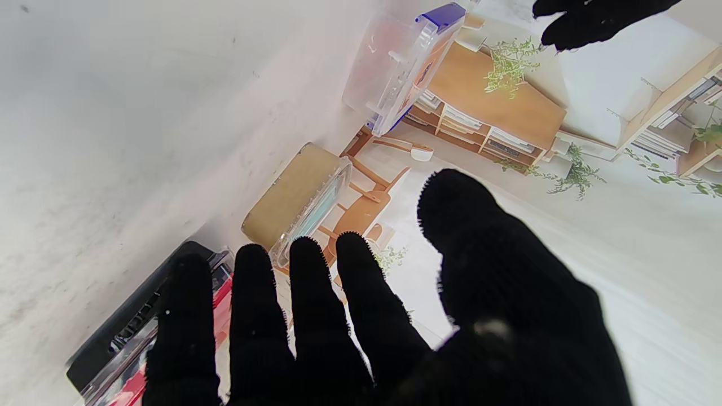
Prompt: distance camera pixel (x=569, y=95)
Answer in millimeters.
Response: 779mm

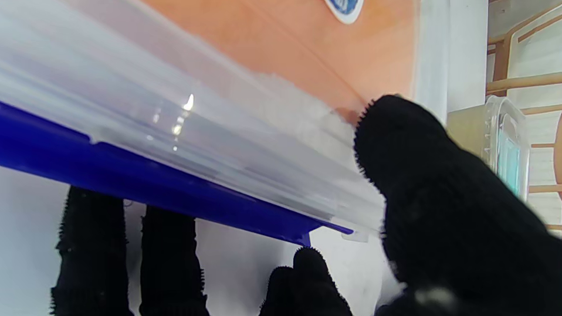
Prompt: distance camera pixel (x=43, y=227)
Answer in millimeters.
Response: 106mm

